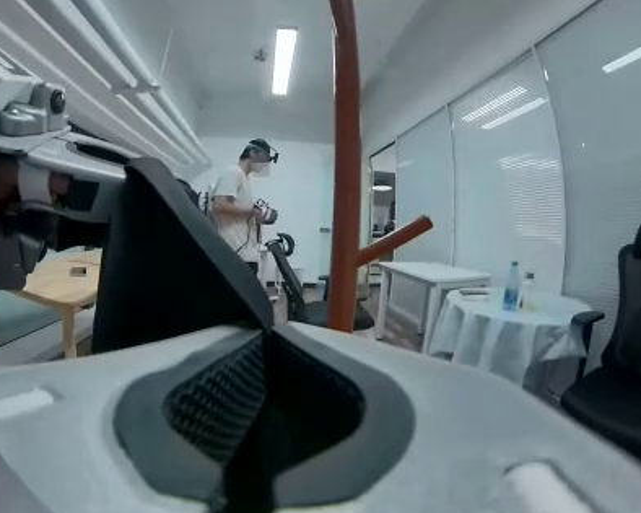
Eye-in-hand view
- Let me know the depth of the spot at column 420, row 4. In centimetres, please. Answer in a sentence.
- The spot at column 420, row 4 appears at a camera distance of 175.9 cm.
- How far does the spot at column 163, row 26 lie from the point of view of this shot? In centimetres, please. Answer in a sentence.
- Relative to the camera, the spot at column 163, row 26 sits at a depth of 161.7 cm.
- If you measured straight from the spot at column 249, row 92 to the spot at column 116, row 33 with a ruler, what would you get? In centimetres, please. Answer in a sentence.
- The straight-line distance between the spot at column 249, row 92 and the spot at column 116, row 33 is 320.4 cm.
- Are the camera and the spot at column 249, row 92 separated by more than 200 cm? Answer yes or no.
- Yes
